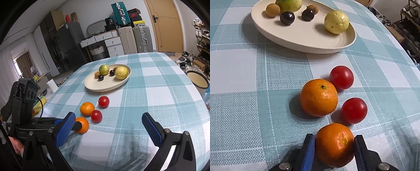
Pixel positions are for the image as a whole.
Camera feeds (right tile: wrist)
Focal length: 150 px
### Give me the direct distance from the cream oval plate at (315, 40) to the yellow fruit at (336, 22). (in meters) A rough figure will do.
Around 0.06 meters.

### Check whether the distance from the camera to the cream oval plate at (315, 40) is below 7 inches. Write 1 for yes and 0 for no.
0

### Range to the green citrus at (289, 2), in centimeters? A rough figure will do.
Somewhere near 27 centimeters.

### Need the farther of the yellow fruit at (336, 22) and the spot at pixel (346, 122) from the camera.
I'd go with the yellow fruit at (336, 22).

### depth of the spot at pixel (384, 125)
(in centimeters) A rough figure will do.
Maybe 20 centimeters.

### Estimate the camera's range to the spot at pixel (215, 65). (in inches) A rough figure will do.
I'd say 7 inches.

